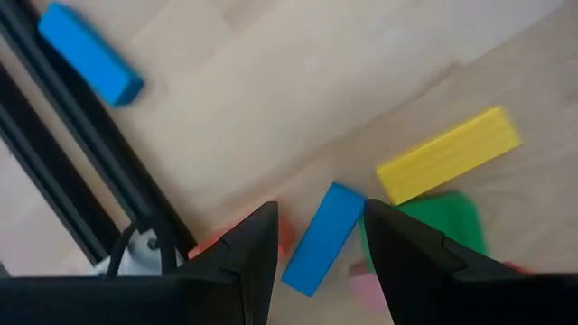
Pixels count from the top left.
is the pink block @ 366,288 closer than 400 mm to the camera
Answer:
yes
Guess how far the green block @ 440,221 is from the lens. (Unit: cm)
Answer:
16.4 cm
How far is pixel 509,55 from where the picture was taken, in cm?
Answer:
15.6 cm
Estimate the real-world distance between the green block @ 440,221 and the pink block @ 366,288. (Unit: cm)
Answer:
7.1 cm
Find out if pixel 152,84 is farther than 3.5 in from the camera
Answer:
yes
